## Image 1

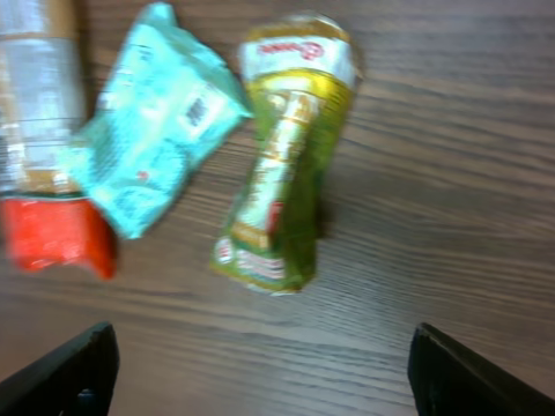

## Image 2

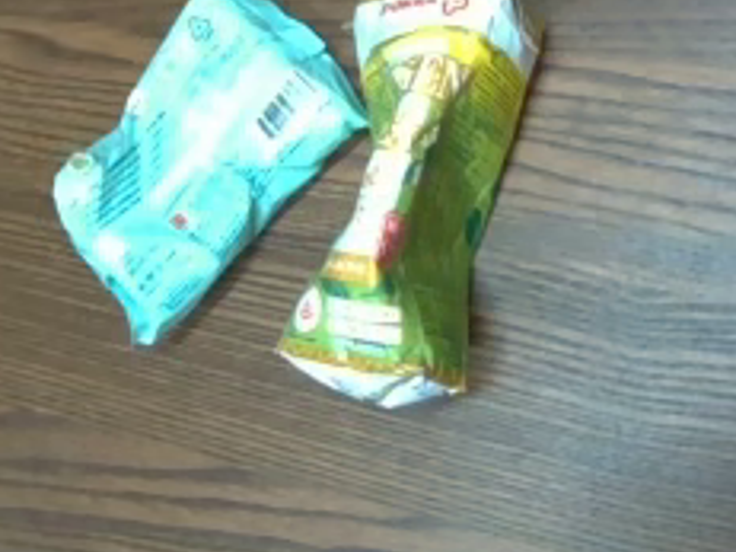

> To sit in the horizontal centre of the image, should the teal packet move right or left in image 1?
right
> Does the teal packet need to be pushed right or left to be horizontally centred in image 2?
right
